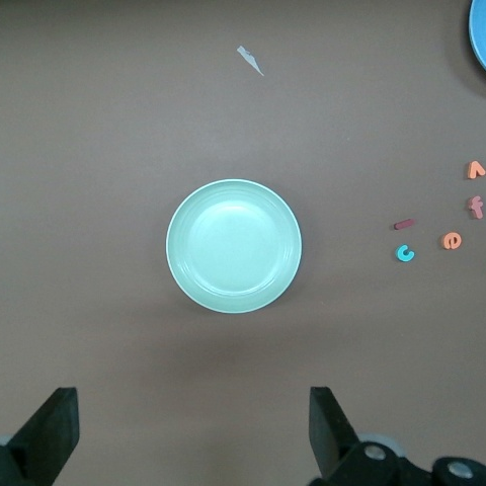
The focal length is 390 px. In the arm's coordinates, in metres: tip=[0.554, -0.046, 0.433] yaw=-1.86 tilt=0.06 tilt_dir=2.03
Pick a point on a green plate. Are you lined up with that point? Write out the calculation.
Green plate: pixel (233, 233)
Where the gripper would land: (226, 250)
Error right in the picture ≈ 0.010 m
Error up in the picture ≈ 0.026 m
Picture right, in the arm's axes = (cos(yaw), sin(yaw)) = (cos(-1.86), sin(-1.86)) = (-0.285, -0.958)
Picture up, in the arm's axes = (-sin(yaw), cos(yaw)) = (0.958, -0.285)
Move = error right × picture right + error up × picture up = 0.010 × (-0.285, -0.958) + 0.026 × (0.958, -0.285) = (0.022, -0.017) m
Target = tip + move = (0.554, -0.046) + (0.022, -0.017) = (0.576, -0.063) m
Length of the move = √(0.022² + (-0.017)²) = 0.028 m
Lined up (within 0.02 m)? 0.028 ≥ 0.02, so no
